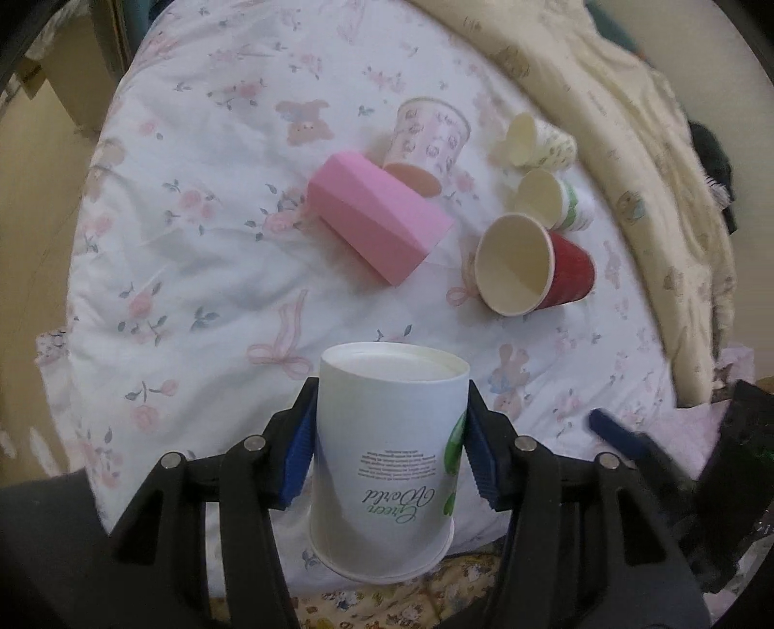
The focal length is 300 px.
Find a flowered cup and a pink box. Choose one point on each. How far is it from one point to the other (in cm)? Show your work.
Flowered cup: pixel (428, 141), depth ≈ 20.2 cm
Pink box: pixel (378, 218), depth ≈ 18.3 cm
Offset in the image plane ≈ 8.2 cm
Depth offset = 20.2 - 18.3 = 1.9 cm
Distance = √(offset in the image plane² + depth offset²) = √(8.2² + 1.9²) = 8.4 cm
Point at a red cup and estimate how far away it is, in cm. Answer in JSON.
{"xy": [537, 266], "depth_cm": 21.2}
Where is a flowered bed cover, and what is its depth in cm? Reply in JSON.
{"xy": [194, 271], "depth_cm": 18.1}
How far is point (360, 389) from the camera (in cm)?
8.4
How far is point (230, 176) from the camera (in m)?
0.197
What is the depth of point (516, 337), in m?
0.271
